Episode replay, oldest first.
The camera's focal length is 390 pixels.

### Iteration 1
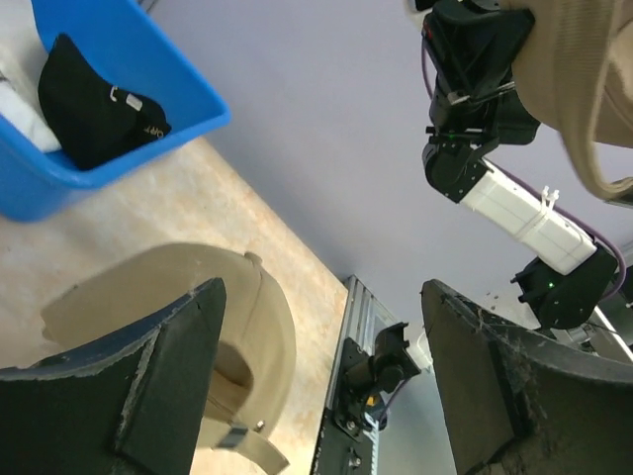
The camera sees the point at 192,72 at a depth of 0.649 meters.

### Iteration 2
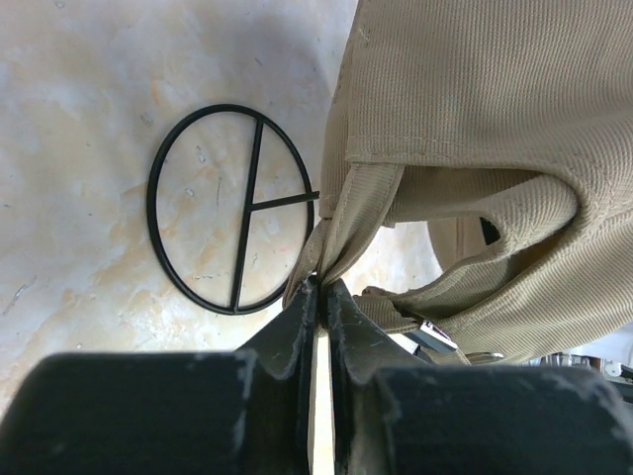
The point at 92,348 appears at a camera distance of 0.194 meters.
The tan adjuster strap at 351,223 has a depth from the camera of 0.133 meters.
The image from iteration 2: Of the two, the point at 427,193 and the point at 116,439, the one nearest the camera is the point at 116,439.
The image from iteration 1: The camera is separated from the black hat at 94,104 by 0.513 meters.

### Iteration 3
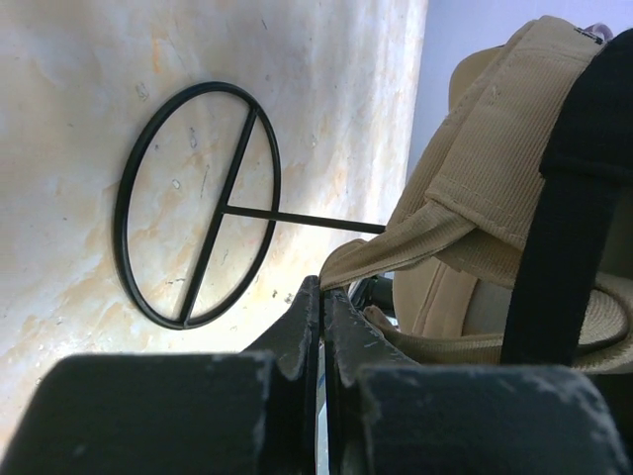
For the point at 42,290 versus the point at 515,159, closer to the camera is the point at 515,159.

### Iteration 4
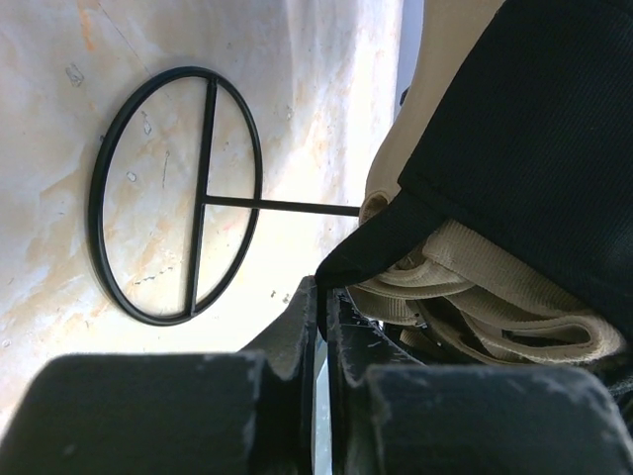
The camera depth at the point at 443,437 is 0.030 meters.
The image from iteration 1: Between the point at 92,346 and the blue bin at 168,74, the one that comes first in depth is the point at 92,346.

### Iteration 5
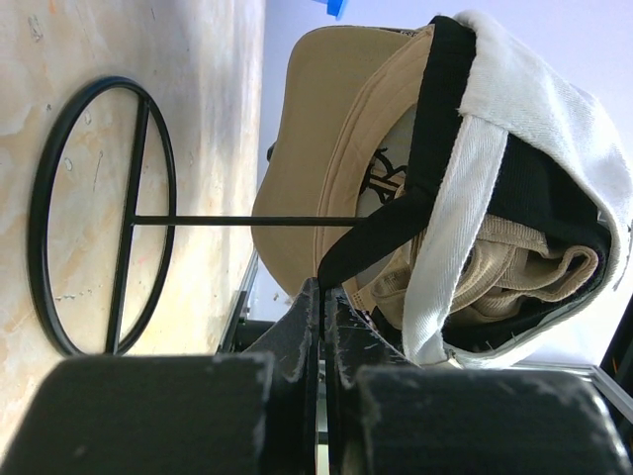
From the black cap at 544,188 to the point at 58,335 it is 0.200 meters.
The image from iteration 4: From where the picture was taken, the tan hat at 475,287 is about 0.121 meters away.
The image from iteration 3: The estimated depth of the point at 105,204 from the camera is 0.161 meters.
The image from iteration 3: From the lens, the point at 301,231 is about 0.356 meters away.
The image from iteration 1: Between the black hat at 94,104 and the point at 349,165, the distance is 0.488 meters.
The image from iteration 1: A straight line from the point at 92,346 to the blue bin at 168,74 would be 0.675 meters long.
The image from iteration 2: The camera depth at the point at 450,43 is 0.126 meters.
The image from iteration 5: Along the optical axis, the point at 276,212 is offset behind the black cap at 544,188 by 0.122 meters.
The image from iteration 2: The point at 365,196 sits 0.130 meters from the camera.
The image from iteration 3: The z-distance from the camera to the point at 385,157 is 0.589 meters.
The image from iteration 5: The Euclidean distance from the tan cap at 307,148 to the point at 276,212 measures 0.049 meters.
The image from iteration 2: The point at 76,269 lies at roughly 0.188 meters from the camera.
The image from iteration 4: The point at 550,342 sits 0.115 meters from the camera.
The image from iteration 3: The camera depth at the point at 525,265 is 0.098 meters.
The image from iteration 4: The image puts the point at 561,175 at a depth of 0.099 meters.
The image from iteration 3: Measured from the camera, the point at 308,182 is 0.347 meters away.
